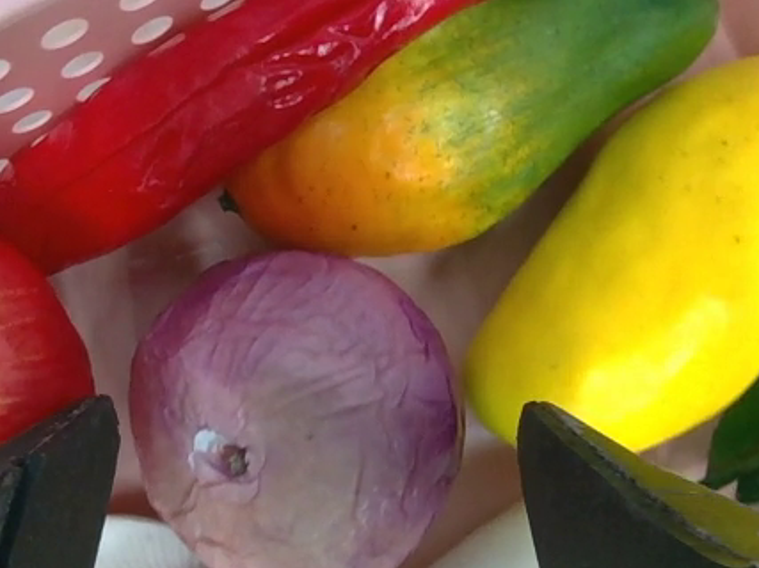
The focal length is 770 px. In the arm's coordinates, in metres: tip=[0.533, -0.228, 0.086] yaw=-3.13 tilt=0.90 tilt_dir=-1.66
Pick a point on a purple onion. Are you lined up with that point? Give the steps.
Purple onion: at (295, 403)
Spot straight below the gripper: (311, 422)
Gap right in the image ≈ -0.004 m
Gap up in the image ≈ 0.004 m
Image right, in the arm's axes = (cos(yaw), sin(yaw)) = (cos(-3.13), sin(-3.13)) = (-1.000, -0.012)
Image up, in the arm's axes = (-sin(yaw), cos(yaw)) = (0.012, -1.000)
Move = gap right × image right + gap up × image up = -0.004 × (-1.000, -0.012) + 0.004 × (0.012, -1.000) = (0.004, -0.004) m
Target = tip + move = (0.533, -0.228) + (0.004, -0.004) = (0.537, -0.232) m
Distance to move = √(0.004² + (-0.004)²) = 0.006 m
Lined up (within 0.02 m)? 0.006 < 0.02, so yes
